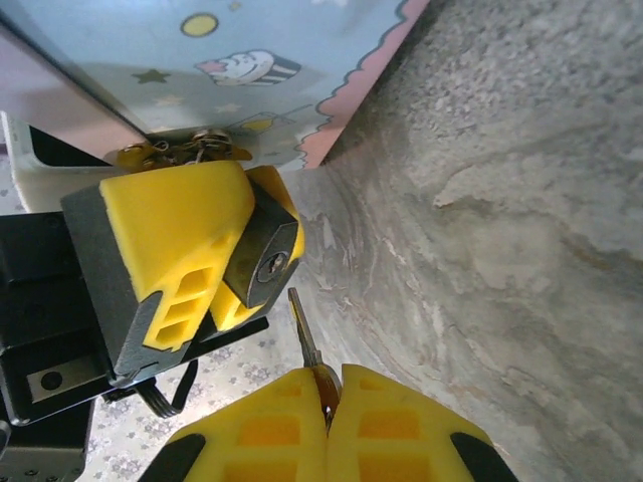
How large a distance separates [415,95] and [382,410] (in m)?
0.076

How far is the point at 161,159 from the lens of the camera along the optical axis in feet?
0.374

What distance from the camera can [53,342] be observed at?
131 mm

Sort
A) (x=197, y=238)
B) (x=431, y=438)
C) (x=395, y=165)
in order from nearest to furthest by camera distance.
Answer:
(x=431, y=438)
(x=197, y=238)
(x=395, y=165)

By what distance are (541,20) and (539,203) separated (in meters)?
0.029

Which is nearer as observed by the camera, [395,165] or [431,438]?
[431,438]

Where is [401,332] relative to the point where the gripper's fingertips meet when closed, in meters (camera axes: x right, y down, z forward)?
(0.026, -0.004, 0.042)

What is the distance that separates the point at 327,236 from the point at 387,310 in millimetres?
75

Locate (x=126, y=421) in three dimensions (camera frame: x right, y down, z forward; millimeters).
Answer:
(-355, 325, 702)

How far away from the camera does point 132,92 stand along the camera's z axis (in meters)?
0.081

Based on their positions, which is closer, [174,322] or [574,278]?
[574,278]

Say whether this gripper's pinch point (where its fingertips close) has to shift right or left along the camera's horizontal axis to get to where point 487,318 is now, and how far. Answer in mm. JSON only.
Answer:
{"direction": "right", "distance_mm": 36}

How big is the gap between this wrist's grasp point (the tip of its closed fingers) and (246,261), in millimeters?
40

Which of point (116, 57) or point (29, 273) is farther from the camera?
point (29, 273)

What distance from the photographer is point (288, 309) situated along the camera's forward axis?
1.333ft

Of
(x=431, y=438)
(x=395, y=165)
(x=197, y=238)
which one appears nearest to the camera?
(x=431, y=438)

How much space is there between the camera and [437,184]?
0.323ft

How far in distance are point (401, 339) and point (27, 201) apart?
155mm

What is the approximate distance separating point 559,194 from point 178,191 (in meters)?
0.084

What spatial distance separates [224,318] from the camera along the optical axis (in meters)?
0.136

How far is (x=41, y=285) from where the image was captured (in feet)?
0.427

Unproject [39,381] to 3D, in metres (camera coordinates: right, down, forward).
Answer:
(-0.092, 0.045, 0.126)

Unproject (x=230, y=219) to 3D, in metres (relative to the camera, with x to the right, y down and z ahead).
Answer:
(-0.023, -0.006, 0.100)

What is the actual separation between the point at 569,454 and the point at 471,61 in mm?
77

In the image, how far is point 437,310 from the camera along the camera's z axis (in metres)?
0.108

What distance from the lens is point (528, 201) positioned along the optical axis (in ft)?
0.230

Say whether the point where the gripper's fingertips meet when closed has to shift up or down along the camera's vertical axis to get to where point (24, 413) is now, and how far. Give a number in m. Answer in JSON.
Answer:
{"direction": "down", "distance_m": 0.018}
